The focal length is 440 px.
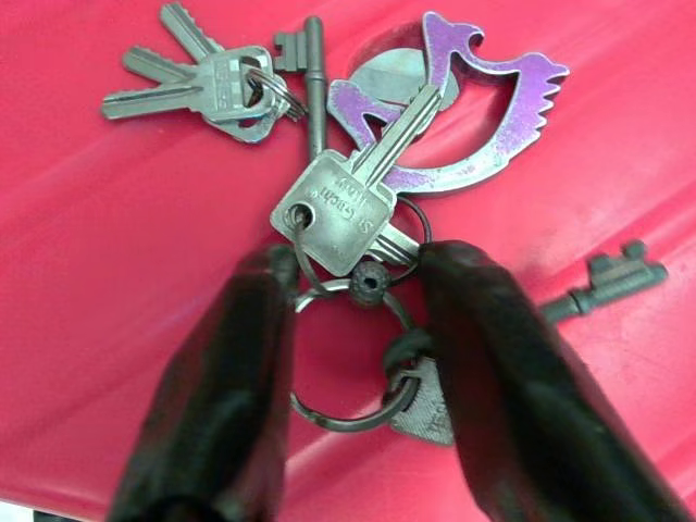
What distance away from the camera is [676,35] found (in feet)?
0.370

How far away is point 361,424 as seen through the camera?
0.314 ft

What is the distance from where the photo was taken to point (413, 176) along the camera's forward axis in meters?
0.105

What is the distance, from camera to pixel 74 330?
0.110m

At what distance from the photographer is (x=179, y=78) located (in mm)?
111

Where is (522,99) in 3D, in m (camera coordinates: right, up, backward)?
(0.044, 0.038, -0.106)

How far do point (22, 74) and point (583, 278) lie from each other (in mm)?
154

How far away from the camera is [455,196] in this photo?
0.357 ft

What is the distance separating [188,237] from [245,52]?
4.9 centimetres

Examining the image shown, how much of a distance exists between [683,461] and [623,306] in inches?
1.43

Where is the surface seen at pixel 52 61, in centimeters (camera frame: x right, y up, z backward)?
(-7.8, 5.1, -11.7)

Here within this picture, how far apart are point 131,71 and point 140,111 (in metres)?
0.014

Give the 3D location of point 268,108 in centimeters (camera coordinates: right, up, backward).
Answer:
(-1.9, 3.6, -10.8)

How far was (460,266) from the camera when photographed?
0.300 ft

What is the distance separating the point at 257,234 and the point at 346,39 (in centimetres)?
5.6

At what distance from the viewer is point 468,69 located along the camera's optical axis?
0.109 m

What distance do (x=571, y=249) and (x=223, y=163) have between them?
9.0 centimetres

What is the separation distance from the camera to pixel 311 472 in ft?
0.335
